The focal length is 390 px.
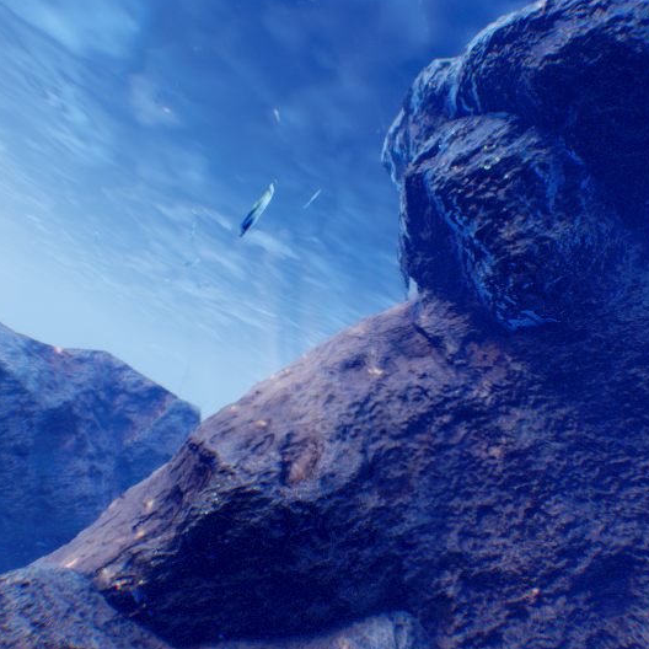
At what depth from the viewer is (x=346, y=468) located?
391cm

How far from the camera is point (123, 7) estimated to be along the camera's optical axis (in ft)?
30.4

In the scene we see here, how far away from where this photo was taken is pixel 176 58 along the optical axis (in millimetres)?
9921

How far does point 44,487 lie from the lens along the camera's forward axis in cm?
600

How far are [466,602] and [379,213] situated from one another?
10063 millimetres

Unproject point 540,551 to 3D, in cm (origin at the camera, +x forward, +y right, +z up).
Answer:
(402, 221, -232)

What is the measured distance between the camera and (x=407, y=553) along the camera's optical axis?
13.0ft

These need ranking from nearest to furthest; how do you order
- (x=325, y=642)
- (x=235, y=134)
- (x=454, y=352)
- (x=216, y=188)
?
1. (x=325, y=642)
2. (x=454, y=352)
3. (x=235, y=134)
4. (x=216, y=188)

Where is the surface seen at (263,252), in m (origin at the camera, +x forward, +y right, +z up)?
(17.52, -2.70, 3.20)

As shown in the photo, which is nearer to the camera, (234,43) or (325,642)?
(325,642)

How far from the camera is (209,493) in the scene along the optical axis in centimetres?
372

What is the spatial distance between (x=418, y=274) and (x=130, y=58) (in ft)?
34.2

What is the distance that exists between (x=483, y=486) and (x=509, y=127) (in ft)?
12.8

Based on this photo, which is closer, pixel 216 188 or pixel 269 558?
pixel 269 558

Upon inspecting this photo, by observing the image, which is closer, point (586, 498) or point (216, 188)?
point (586, 498)

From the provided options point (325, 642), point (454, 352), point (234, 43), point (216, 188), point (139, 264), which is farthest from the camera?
point (139, 264)

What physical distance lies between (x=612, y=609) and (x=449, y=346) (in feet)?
9.90

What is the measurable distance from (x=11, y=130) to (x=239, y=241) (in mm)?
10968

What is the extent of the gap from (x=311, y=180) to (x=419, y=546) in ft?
33.9

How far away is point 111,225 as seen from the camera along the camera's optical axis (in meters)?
22.6

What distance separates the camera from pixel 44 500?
19.6ft

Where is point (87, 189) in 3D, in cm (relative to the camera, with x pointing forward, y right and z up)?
(1953, -1167, 665)

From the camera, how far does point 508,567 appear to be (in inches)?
157
